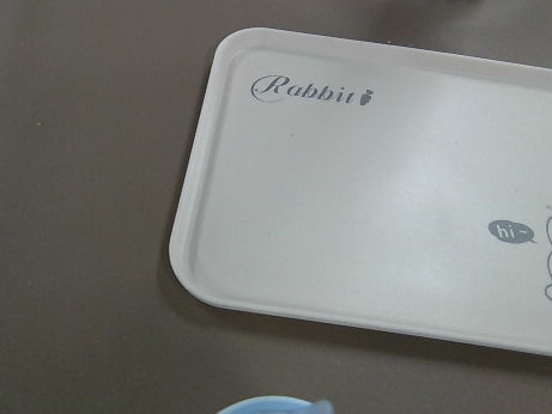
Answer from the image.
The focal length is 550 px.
the point at (104, 302) depth estimate (centimetres): 29.9
the point at (358, 358)/the point at (30, 135) closer to camera: point at (358, 358)
camera range to the point at (325, 285) (centimetres): 31.8
nearest pick (the point at (437, 105), the point at (128, 299)): point at (128, 299)
est. distance the point at (104, 302) to the point at (325, 285) (centimetres): 12.2
the point at (131, 19) distance from viewpoint (centimetres): 41.7
